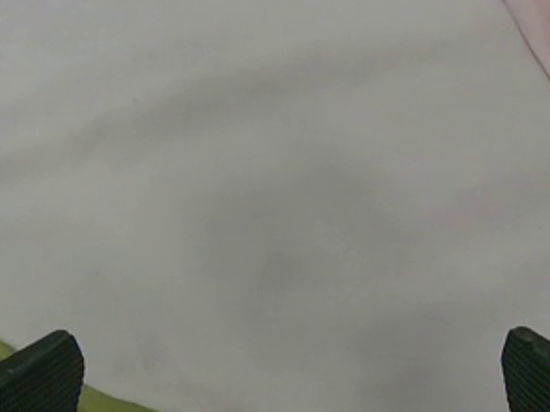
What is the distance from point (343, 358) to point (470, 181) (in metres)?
0.076

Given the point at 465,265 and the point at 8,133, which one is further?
the point at 8,133

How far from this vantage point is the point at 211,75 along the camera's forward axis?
0.890ft

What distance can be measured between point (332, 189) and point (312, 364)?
63 mm

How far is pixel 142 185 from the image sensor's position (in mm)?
273

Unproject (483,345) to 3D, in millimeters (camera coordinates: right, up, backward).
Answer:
(72, -48, -247)

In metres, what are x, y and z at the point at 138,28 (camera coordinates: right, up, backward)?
(-0.050, 0.065, -0.278)

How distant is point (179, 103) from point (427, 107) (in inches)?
3.53

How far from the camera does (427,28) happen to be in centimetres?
25.7

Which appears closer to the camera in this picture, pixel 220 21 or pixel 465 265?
pixel 465 265

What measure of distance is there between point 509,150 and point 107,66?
150mm

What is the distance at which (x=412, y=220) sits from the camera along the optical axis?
25.4 cm

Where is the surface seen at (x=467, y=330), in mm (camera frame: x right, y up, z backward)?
(67, -43, -248)

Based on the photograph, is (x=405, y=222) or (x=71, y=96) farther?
(x=71, y=96)

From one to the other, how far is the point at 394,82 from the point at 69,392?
162 mm

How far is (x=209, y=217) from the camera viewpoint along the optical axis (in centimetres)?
26.8

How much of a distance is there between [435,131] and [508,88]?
0.029 m

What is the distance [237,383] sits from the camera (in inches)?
10.29

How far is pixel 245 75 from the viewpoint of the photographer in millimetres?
269

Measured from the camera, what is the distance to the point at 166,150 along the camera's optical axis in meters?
0.272

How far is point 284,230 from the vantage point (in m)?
0.262
